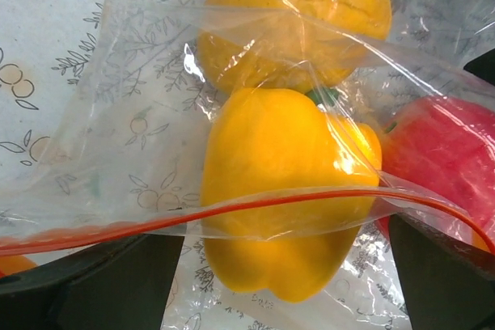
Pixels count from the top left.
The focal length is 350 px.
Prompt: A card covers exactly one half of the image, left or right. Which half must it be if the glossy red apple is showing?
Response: left

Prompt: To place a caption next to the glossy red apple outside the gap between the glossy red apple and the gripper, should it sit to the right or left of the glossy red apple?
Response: right

